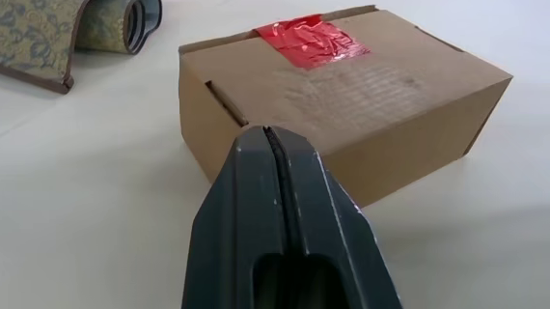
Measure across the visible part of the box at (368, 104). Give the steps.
Physical size ≈ 16.4 cm
Edges: (188, 144), (507, 74)
Size in pixels = √((507 - 188)² + (144 - 74)²) = 327 px
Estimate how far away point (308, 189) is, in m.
0.07
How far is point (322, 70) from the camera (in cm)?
17.9
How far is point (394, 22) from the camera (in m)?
0.23
